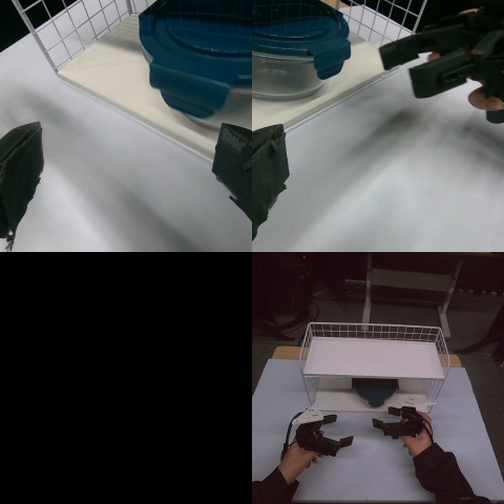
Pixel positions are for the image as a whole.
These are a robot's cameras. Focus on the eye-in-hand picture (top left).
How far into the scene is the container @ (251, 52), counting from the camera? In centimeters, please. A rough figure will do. Close to 13 cm.
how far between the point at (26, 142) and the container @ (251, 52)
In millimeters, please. 126 mm
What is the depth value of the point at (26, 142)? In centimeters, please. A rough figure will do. About 8 cm from the camera.
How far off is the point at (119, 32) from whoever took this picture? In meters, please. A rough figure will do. 0.33 m from the camera.
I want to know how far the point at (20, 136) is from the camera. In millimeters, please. I'd say 76 mm.
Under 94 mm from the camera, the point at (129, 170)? No.
